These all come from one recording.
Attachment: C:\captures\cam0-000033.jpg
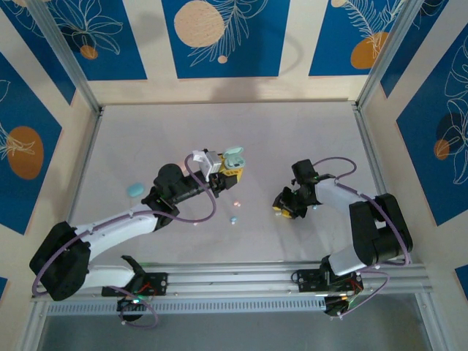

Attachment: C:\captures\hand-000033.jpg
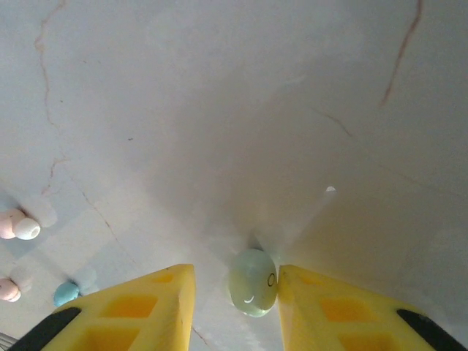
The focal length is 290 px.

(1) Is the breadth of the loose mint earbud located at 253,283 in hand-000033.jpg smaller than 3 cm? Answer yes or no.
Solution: Yes.
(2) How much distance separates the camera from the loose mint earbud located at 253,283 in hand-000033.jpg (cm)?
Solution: Approximately 8.8 cm.
